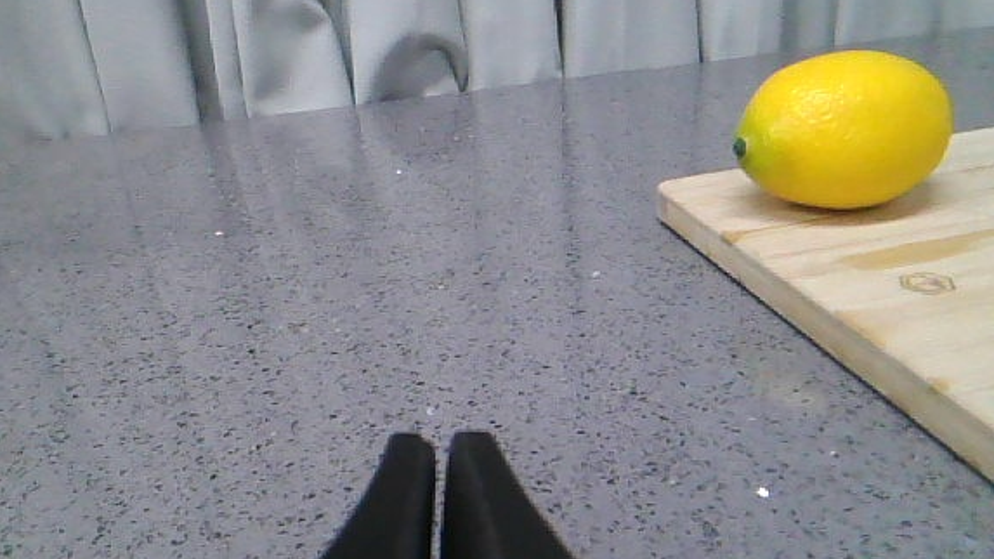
Does the yellow lemon near [843, 129] need moving right or left to be centred horizontally in the frame? Answer: Left
For the board near [889, 283] to reach the location of the yellow lemon near [843, 129], what distances along the camera's left/right, up/down and forward/back are needed? Answer: Left by 0.1 centimetres, then up by 5.6 centimetres, then forward by 3.1 centimetres
